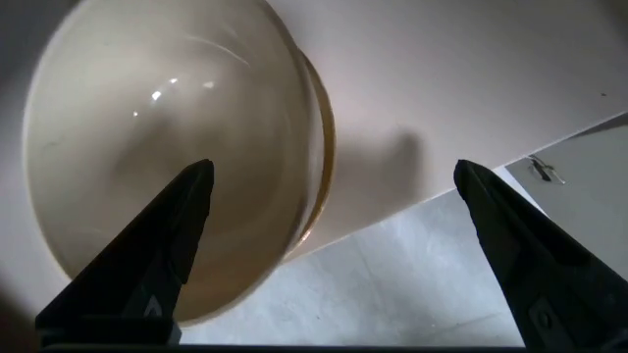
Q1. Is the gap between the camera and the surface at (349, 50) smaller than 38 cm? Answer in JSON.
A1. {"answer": true}

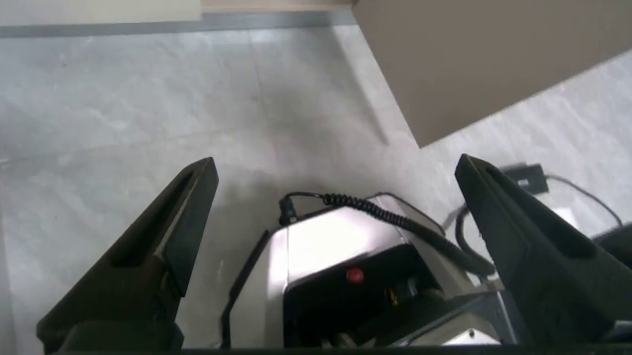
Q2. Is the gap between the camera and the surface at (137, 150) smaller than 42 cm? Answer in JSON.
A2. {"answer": false}

